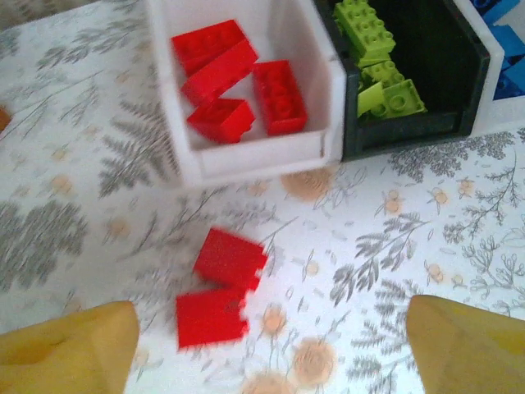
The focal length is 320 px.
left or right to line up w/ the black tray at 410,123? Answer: right
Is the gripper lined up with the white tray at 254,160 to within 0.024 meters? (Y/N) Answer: Y
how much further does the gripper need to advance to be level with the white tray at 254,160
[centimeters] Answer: 14.7 centimeters
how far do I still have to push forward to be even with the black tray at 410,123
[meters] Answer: 0.183 meters
